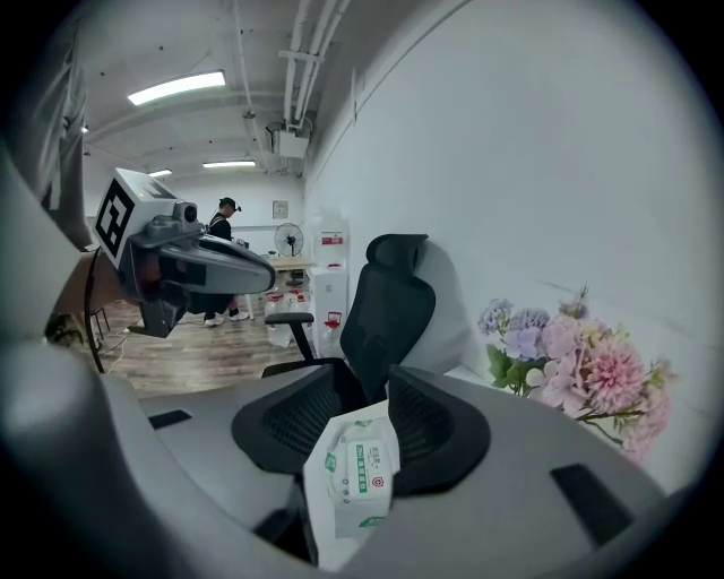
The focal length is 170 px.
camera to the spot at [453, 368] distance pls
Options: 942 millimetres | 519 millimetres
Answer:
519 millimetres
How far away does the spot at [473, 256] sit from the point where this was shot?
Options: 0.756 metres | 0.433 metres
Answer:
0.433 metres
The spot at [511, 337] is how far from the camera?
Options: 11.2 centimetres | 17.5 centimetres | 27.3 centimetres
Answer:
17.5 centimetres
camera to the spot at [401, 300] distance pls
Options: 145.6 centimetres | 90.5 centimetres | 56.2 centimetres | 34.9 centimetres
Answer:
56.2 centimetres
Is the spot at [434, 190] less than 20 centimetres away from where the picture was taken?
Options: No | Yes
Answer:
No
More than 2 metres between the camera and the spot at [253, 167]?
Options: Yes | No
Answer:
Yes
